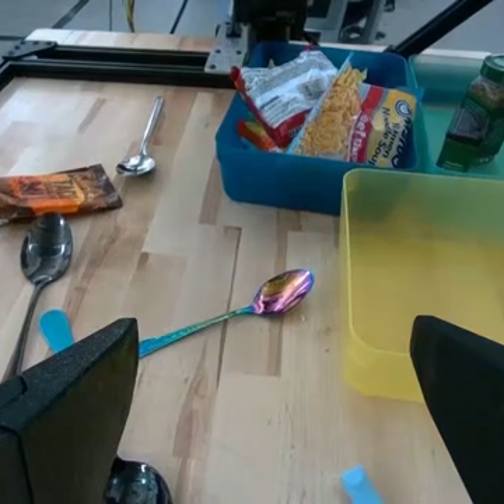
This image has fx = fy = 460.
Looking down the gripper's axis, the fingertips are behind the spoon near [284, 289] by 0.235 metres.
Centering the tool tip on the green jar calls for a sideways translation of 0.235 metres right.
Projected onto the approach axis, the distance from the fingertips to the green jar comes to 0.368 metres.
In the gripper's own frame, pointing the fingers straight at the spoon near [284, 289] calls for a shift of 0.029 metres right and 0.093 metres down.
